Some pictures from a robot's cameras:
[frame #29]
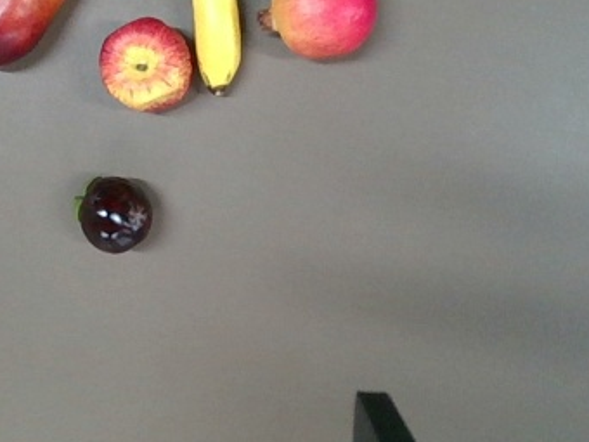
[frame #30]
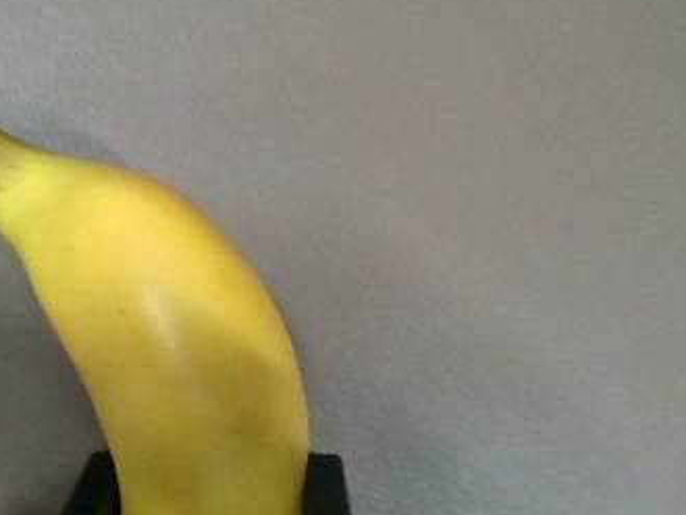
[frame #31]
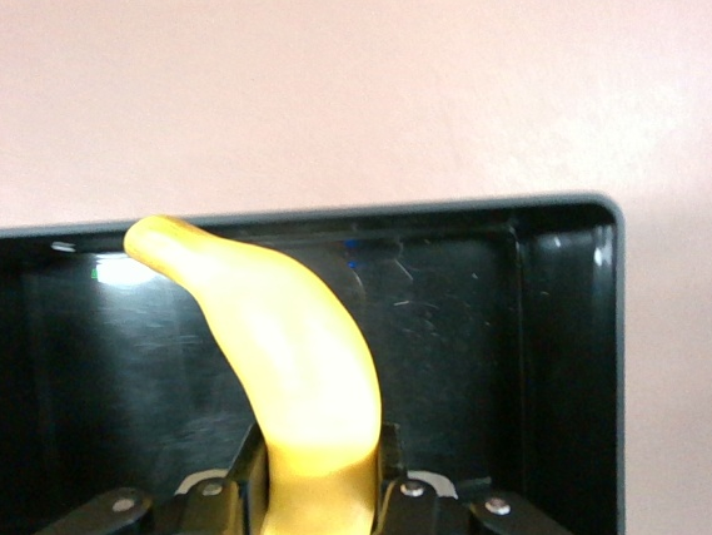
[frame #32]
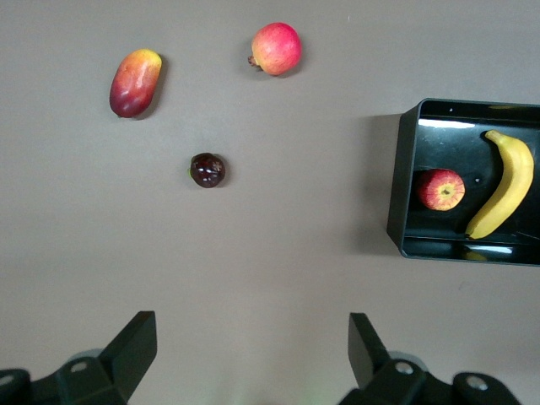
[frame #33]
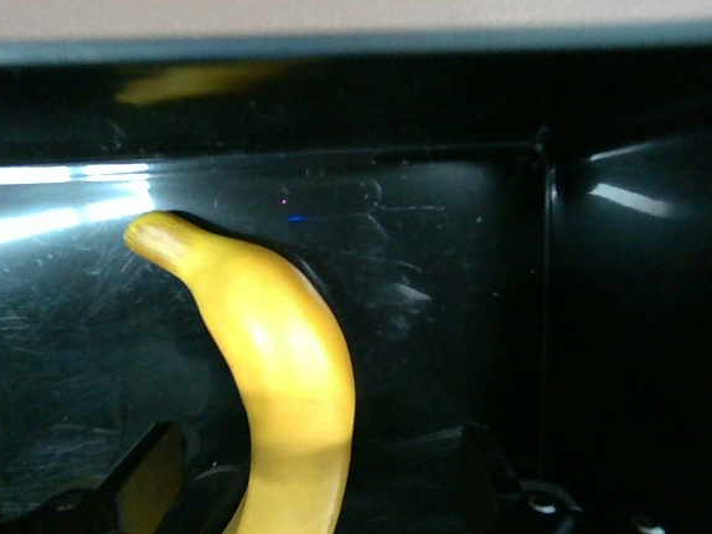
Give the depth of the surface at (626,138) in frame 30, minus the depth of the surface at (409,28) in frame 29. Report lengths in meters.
-0.333 metres
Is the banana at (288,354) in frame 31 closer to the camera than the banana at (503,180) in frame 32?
yep
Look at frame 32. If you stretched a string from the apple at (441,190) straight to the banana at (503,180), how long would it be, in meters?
0.132 metres
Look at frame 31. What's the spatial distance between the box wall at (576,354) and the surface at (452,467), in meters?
0.112 metres
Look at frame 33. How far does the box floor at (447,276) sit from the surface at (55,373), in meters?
0.153 metres
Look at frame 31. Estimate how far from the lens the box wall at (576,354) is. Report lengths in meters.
0.238 metres
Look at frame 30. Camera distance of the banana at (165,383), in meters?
0.133 metres
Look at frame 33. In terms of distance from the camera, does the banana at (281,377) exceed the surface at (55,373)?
nope
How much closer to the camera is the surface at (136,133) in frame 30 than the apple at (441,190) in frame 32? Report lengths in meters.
0.353 metres
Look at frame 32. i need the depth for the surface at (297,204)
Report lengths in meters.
0.605 metres
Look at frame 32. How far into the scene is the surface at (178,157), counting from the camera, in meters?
0.599 metres
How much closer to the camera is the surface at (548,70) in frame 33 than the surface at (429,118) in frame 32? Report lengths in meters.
0.470 metres
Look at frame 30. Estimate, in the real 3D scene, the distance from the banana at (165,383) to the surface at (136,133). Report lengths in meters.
0.065 metres
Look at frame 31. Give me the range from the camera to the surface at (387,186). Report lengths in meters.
0.290 metres
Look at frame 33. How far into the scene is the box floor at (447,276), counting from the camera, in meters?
0.185 metres
